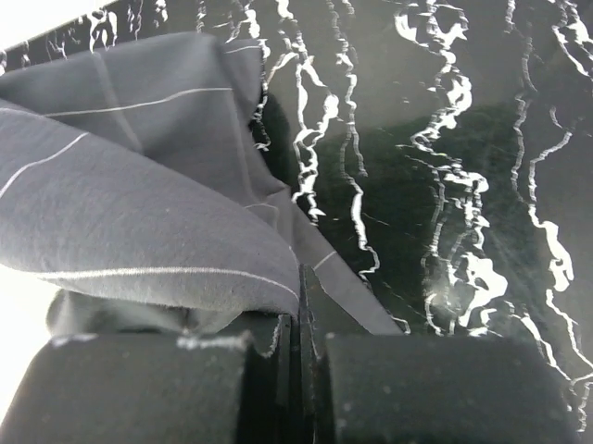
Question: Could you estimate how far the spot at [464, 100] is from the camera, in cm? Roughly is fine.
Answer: 29 cm

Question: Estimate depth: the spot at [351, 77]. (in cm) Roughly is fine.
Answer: 32 cm

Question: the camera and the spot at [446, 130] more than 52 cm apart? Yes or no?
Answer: no

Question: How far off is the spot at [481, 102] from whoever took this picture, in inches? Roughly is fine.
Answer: 11 in

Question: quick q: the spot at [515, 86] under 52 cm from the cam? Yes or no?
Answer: yes

